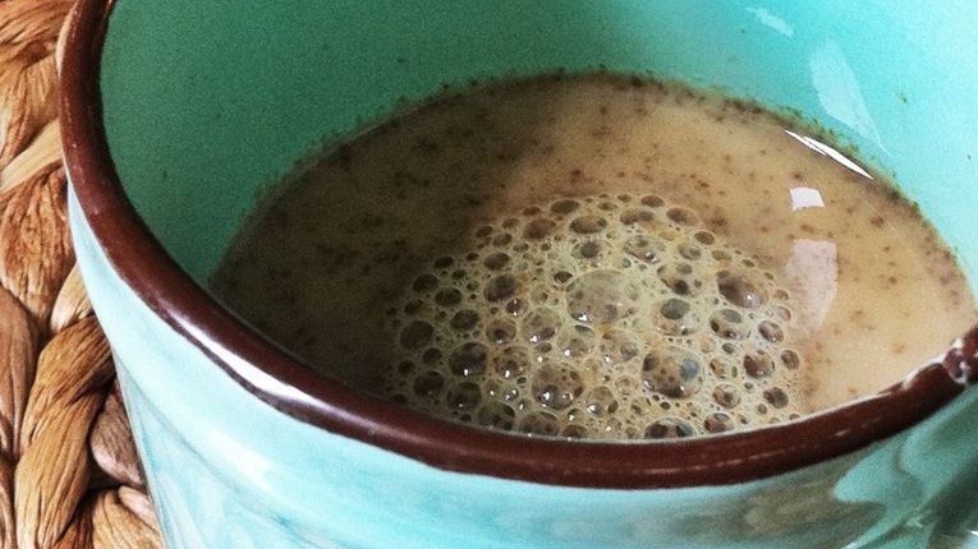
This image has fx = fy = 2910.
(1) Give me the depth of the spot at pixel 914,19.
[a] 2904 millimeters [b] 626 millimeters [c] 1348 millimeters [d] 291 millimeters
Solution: [d]
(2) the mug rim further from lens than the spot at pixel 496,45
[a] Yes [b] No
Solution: [b]
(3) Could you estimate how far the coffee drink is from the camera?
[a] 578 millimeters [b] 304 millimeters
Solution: [b]
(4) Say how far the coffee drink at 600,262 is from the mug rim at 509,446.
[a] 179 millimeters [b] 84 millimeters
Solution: [b]
